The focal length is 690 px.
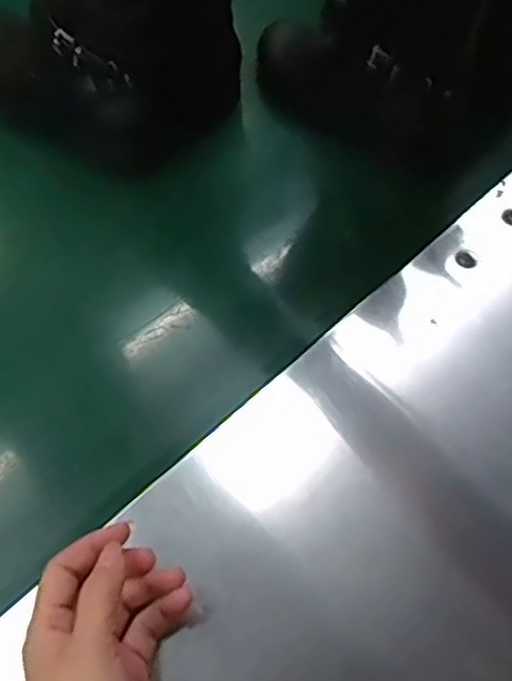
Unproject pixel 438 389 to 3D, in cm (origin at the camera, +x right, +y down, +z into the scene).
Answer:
(20.4, 5.0, 82.9)

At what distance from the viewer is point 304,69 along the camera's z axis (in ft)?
2.117

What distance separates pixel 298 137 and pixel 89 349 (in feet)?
1.408

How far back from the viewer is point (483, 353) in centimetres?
80.7

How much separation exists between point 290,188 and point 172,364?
0.989 ft

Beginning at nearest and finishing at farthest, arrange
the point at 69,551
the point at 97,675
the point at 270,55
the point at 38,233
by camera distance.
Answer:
1. the point at 97,675
2. the point at 69,551
3. the point at 270,55
4. the point at 38,233

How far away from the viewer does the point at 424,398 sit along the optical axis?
2.731 feet

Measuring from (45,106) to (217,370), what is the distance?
0.409m

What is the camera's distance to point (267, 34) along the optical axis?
0.653m

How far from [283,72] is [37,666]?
1.746 feet

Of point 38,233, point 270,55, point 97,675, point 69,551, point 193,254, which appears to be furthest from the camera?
point 38,233

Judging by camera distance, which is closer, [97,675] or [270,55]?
[97,675]

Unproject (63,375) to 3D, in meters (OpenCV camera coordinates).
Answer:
(-0.261, 0.045, 0.928)

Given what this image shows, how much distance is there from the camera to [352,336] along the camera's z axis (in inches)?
33.42

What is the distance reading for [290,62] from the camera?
649 mm

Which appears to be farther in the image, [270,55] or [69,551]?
[270,55]

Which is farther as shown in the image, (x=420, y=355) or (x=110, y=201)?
(x=420, y=355)

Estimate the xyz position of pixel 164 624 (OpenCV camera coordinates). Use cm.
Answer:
(-5.3, 15.7, 41.3)

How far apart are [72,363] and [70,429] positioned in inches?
3.39

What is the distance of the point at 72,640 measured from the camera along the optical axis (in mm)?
362

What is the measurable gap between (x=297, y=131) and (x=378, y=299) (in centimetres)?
23.6

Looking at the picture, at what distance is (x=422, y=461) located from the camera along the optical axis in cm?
82.4

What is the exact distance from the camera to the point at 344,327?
2.780ft
